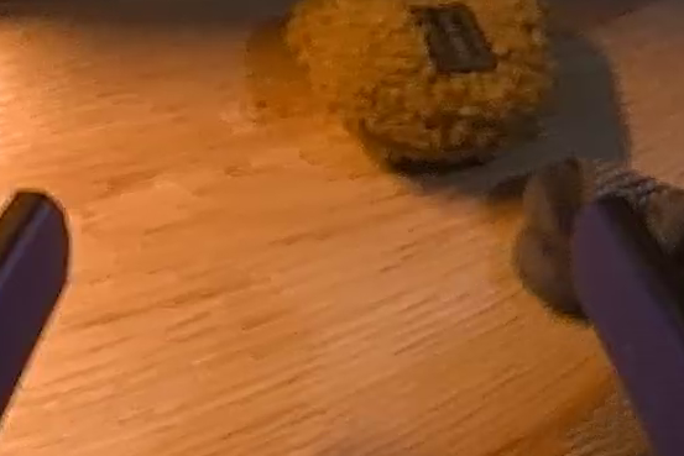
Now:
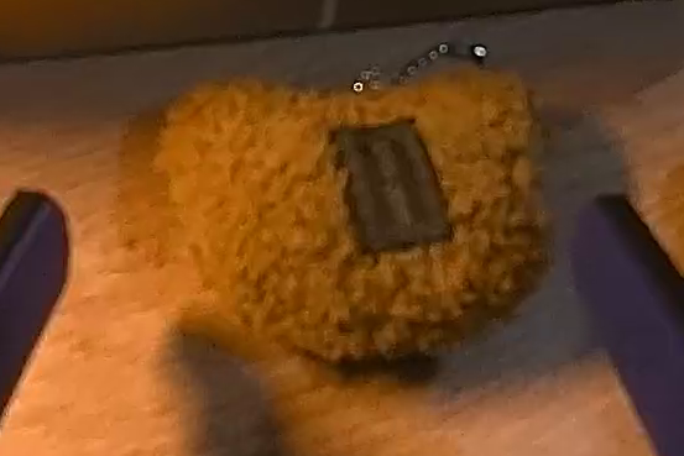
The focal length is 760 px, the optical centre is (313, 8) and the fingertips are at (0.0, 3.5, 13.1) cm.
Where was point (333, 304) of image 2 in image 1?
[422, 105]
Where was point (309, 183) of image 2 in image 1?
[402, 33]
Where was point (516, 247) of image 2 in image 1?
[537, 78]
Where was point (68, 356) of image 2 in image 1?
[221, 178]
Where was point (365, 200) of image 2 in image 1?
[438, 45]
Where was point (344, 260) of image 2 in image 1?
[429, 76]
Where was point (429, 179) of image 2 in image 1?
[478, 34]
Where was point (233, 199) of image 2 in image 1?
[351, 44]
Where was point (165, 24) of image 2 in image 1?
out of view
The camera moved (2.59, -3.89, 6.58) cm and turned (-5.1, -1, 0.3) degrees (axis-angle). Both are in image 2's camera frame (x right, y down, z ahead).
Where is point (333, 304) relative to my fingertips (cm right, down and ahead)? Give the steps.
Same point in image 1: (422, 105)
Lens distortion: significant, but it mostly cancels in the depth
Corrected for the turn = (422, 105) rotated by (5.1, 1, -0.3) degrees = (435, 36)
Disparity in y = 36 − 304 = -268 px
Pixels from centre = 36 − 8 = 28 px
Depth = (focal length × move down − pixels from centre × move ahead) ÷ disparity = (760 × (-3.89) − 28 × 6.58) ÷ (-268) = (-2956.4 − 184.24) ÷ (-268) = -3140.64 ÷ (-268) = 11.7 cm
Right of the camera ≈ 0.3 cm
Down from the camera ≈ 4.8 cm
From the fingertips = (right, down, depth) − fingertips = (0.3, 4.8, 11.7) − (0.0, 3.5, 13.1) = (0.3, 1.3, -1.4) cm
Would closing now pinch that exact spot? yes
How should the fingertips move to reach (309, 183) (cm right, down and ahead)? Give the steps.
Same point in image 1: (402, 33)
Lens distortion: small
Corrected for the turn = (402, 33) rotated by (5.1, 1, -0.3) degrees = (416, -35)
Disparity in y = -35 − 183 = -218 px
Pixels from centre = -35 − 8 = -43 px
Depth = (focal length × move down − pixels from centre × move ahead) ÷ disparity = (760 × (-3.89) − (-43) × 6.58) ÷ (-218) = (-2956.4 − (-282.94)) ÷ (-218) = -2673.46 ÷ (-218) = 12.3 cm
Right of the camera = (x − centre x) × depth ÷ focal length = (309 − 313) × 12.3 ÷ 760 = -0.1 cm
Down from the camera = (y − centre y) × depth ÷ focal length = (183 − 8) × 12.3 ÷ 760 = 2.8 cm
From the fingertips = (right, down, depth) − fingertips = (-0.1, 2.8, 12.3) − (0.0, 3.5, 13.1) = (-0.1, -0.7, -0.8) cm
Would closing now pinch that exact spot? yes
